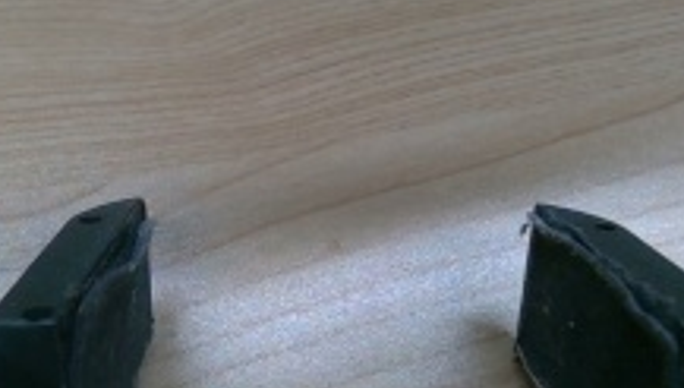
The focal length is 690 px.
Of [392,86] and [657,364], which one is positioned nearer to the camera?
[657,364]

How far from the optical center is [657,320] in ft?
0.234

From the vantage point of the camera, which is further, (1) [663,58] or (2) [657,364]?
(1) [663,58]

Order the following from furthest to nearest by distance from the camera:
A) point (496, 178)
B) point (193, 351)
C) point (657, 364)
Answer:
point (496, 178) → point (193, 351) → point (657, 364)

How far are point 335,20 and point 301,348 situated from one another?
2.80 inches

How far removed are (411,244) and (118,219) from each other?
5.2cm

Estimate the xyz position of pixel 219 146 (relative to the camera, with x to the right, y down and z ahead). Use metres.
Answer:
(-0.023, -0.009, 0.124)

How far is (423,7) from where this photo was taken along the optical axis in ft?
0.486

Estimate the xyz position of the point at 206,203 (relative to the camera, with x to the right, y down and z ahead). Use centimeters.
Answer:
(-2.4, 0.2, 11.8)

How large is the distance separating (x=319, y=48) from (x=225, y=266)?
52 millimetres

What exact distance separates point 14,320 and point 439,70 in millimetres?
98

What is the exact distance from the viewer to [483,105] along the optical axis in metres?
0.135

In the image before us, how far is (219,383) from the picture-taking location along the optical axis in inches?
4.00

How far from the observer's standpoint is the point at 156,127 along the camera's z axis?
12.5cm

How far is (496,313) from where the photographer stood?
113mm

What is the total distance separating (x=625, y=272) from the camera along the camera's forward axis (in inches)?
3.03

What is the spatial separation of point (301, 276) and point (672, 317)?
58 mm

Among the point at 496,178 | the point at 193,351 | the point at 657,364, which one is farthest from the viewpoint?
the point at 496,178

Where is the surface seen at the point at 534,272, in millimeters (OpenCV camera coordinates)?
(25, 10, 91)

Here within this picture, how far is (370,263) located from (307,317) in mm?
14

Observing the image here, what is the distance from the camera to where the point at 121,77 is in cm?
13.1

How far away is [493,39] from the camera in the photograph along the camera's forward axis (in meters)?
0.145

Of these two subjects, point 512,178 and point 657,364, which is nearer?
point 657,364
